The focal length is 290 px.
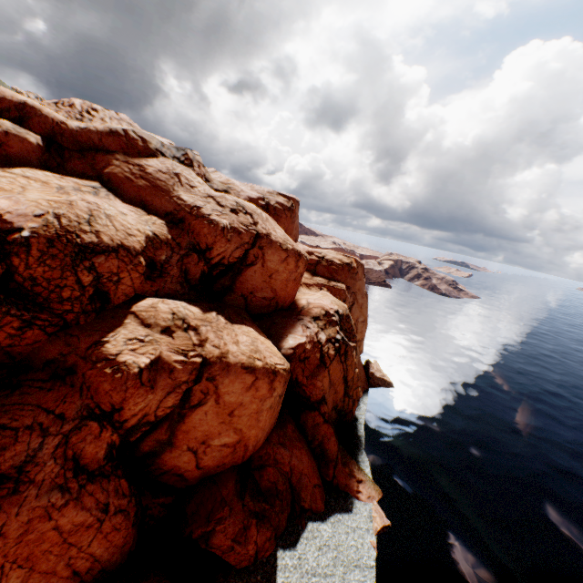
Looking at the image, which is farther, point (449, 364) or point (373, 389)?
point (449, 364)

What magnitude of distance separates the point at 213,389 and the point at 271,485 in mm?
9761

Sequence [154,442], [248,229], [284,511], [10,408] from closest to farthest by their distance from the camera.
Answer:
[10,408] < [154,442] < [284,511] < [248,229]

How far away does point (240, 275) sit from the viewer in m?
32.9

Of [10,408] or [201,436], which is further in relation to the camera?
[201,436]

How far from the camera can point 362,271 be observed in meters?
60.0

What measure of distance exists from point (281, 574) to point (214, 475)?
833cm

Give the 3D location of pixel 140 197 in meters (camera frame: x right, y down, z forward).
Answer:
(-14.32, -8.96, 27.69)

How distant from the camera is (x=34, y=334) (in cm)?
1758

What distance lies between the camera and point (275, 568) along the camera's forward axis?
839 inches

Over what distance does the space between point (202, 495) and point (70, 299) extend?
700 inches

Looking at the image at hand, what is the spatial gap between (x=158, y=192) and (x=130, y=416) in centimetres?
2046

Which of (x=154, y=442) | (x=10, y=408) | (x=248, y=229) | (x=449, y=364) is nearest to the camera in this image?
(x=10, y=408)

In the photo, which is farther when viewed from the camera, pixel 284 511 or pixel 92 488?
pixel 284 511

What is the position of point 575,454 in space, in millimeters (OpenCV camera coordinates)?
(42192, 24178, 43344)

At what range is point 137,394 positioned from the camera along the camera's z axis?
18.5 metres

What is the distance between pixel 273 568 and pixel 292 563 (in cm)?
160

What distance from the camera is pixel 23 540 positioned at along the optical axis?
14844mm

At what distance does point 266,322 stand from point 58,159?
982 inches

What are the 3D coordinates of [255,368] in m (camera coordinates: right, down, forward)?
(-2.98, 6.38, 24.17)

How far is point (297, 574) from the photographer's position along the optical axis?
2158cm

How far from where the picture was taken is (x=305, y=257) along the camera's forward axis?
122 feet

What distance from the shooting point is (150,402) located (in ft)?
62.6
